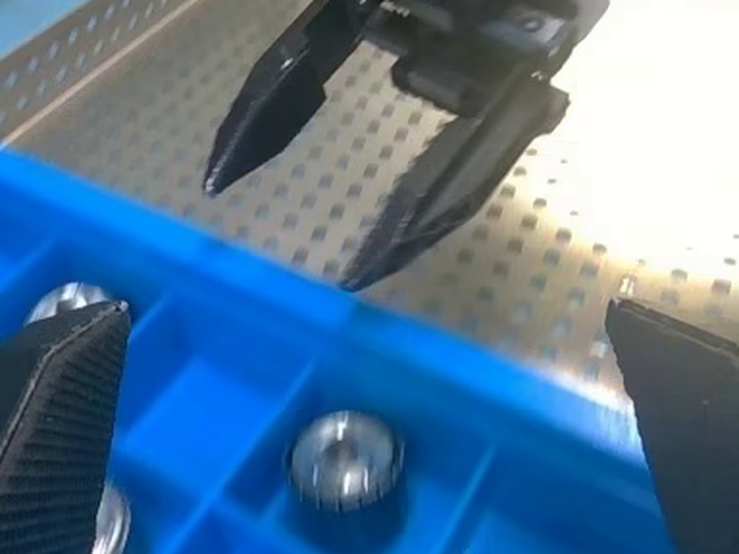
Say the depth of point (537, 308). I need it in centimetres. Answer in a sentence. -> Point (537, 308) appears at a camera distance of 28.5cm.
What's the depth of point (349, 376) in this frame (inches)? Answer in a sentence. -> Looking through the camera, point (349, 376) is about 8.6in away.
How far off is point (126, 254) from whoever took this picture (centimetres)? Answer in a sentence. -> From the viewpoint of this photo, point (126, 254) is 24.5cm away.
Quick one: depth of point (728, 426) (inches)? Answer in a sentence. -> In camera coordinates, point (728, 426) has a depth of 3.2in.
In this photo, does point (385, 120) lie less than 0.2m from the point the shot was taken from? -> No.
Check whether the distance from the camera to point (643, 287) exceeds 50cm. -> No.
